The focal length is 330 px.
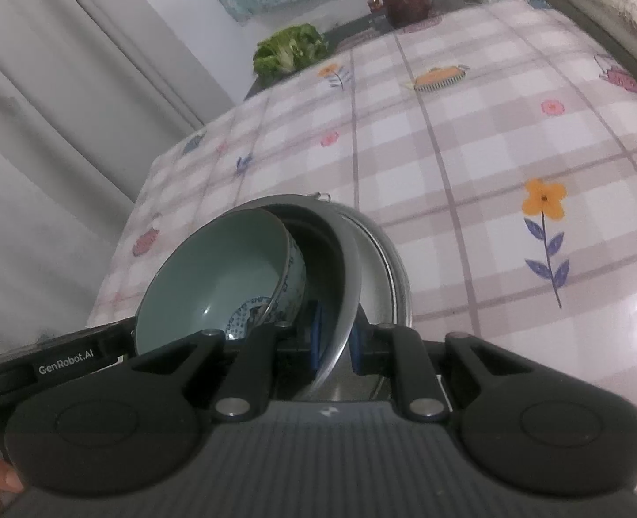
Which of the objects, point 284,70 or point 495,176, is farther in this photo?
point 284,70

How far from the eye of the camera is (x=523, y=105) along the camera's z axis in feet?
0.717

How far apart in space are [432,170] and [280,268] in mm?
142

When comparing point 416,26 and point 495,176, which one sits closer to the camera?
point 495,176

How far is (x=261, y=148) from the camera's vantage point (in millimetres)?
401

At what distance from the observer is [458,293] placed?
7.22 inches

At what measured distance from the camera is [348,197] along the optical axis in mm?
272

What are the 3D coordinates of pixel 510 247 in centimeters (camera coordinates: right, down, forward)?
(11.7, -0.5, 17.7)

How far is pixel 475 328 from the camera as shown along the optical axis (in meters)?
0.168

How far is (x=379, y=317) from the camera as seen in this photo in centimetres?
13.9

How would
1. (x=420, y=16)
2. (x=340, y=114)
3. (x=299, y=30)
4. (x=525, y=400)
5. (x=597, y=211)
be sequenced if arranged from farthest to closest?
1. (x=299, y=30)
2. (x=420, y=16)
3. (x=340, y=114)
4. (x=597, y=211)
5. (x=525, y=400)

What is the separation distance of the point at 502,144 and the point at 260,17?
2.104 m

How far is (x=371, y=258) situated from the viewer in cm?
15.4

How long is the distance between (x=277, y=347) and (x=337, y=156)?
0.832 ft

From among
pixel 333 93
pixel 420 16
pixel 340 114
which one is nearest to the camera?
pixel 340 114

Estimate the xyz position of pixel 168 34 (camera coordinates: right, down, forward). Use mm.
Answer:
(-793, -1128, 1276)

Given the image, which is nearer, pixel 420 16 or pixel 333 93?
pixel 333 93

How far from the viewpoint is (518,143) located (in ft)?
0.677

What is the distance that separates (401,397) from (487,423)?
0.062ft

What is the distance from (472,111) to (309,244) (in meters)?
0.198

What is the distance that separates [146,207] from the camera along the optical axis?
1.730ft

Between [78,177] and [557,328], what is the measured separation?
1556mm

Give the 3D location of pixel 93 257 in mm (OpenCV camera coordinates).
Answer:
(-948, 15, 1157)
